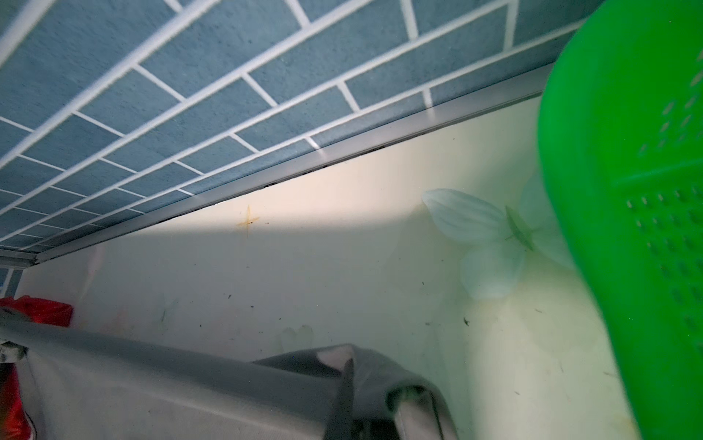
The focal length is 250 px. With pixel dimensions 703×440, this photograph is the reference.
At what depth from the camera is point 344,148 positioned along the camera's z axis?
0.866ft

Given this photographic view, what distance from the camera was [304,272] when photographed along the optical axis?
0.23 meters

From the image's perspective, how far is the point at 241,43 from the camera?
171mm

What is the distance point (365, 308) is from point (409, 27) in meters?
0.19

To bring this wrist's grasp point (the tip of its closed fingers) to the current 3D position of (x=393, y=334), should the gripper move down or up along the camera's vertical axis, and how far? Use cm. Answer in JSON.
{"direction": "down", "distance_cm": 2.2}

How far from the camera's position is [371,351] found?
18.2 centimetres

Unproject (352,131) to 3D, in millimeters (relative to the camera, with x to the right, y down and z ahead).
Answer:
(-5, -96, 262)

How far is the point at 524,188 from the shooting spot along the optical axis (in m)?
0.17

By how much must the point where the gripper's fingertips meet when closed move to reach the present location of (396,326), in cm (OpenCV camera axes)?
(3.0, 1.6, 8.7)

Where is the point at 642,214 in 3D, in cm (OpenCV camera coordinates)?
(16.0, -0.8, 13.9)

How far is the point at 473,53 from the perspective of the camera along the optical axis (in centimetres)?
18.6

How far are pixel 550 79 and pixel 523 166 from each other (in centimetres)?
9.7

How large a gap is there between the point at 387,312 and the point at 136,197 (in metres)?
0.40

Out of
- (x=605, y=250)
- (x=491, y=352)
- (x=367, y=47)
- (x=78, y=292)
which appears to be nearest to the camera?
(x=605, y=250)

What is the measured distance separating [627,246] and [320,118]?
0.755 ft

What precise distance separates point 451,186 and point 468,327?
96 millimetres

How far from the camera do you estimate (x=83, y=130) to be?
238mm

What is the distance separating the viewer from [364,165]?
229 millimetres

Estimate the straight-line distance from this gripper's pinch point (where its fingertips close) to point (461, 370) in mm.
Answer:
99

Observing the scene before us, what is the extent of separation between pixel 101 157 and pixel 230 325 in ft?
0.76

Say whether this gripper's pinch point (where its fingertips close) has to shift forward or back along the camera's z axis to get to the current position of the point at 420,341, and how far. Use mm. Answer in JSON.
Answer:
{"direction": "forward", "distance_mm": 78}

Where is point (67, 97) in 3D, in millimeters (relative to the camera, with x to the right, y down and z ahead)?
(-237, -101, 203)

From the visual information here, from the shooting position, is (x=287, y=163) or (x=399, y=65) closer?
(x=399, y=65)

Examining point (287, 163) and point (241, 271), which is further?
point (287, 163)

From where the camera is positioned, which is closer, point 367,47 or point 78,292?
point 367,47

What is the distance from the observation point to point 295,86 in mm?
205

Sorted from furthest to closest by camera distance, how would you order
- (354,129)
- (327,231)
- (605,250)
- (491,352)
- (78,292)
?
1. (78,292)
2. (354,129)
3. (327,231)
4. (491,352)
5. (605,250)
